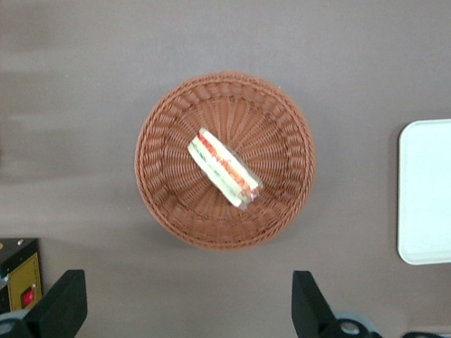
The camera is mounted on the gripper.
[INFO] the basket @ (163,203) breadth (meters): 0.290
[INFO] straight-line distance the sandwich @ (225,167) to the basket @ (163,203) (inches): 5.5
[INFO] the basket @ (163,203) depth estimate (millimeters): 600
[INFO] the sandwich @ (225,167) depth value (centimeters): 52.8
